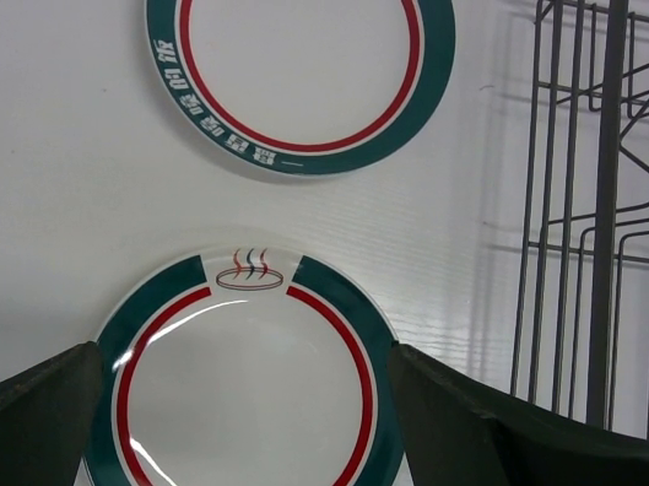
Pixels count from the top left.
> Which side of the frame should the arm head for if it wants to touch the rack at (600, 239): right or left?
Right
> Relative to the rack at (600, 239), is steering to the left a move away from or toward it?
Away from
